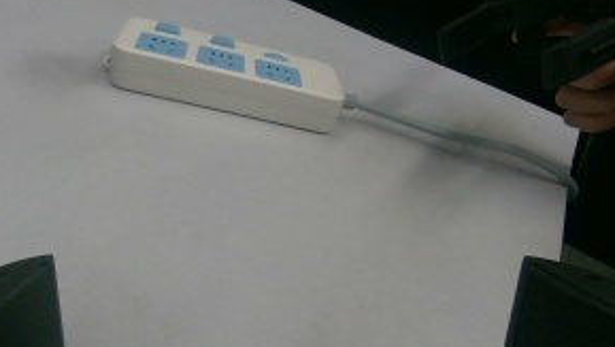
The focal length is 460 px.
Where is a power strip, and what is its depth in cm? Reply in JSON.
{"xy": [173, 62], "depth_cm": 30.5}
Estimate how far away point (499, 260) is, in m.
0.28
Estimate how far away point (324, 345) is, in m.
0.20
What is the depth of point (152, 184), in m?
0.25
